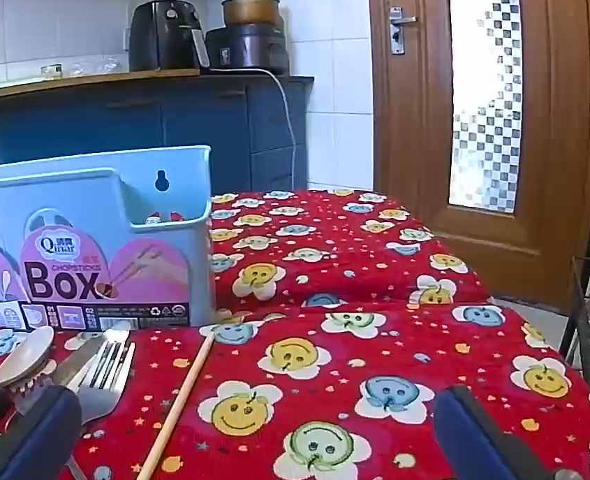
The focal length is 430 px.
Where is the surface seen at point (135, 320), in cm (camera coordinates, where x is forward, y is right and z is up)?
(26.1, -10.3, -5.2)

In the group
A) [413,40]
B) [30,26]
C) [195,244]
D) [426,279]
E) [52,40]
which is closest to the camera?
[195,244]

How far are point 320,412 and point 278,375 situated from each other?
3.6 cm

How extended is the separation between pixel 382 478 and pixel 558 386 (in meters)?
0.12

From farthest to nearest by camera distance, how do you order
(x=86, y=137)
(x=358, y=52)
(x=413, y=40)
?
(x=358, y=52) → (x=413, y=40) → (x=86, y=137)

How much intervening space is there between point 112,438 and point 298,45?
1.70 m

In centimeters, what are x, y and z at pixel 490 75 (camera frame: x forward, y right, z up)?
(129.0, 67.9, 56.7)

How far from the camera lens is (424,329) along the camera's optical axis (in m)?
0.25

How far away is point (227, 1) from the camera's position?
146.9 centimetres

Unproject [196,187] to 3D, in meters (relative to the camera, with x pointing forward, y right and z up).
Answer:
(0.292, -0.068, 0.037)

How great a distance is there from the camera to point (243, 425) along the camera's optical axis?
0.581ft

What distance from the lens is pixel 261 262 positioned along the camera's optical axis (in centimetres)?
34.7

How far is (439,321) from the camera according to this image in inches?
10.16

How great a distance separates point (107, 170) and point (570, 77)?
4.834ft

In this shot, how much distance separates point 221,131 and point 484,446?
1.28 meters

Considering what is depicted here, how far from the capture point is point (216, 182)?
4.242 ft

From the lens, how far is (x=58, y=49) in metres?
1.19

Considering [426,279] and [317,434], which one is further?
[426,279]

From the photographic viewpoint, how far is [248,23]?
1461 millimetres

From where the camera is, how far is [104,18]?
4.327 feet

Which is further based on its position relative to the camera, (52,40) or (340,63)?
(340,63)

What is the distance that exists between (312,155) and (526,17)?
3.340 feet

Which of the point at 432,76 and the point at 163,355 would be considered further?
the point at 432,76
